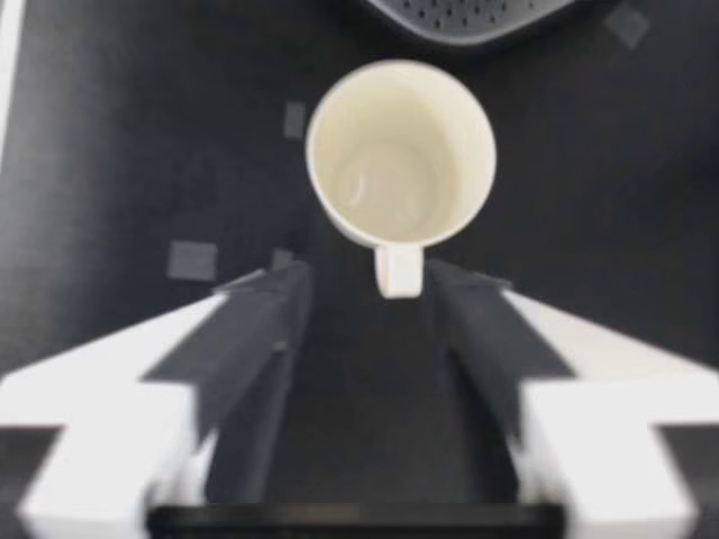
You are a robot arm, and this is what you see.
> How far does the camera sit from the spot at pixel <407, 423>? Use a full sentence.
The spot at pixel <407, 423> lies at roughly 14.8 inches from the camera.
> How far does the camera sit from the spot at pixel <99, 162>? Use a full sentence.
The spot at pixel <99, 162> lies at roughly 14.7 inches from the camera.
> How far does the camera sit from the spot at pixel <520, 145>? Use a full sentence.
The spot at pixel <520, 145> lies at roughly 15.3 inches from the camera.
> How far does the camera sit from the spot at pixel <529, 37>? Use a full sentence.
The spot at pixel <529, 37> lies at roughly 15.4 inches from the camera.
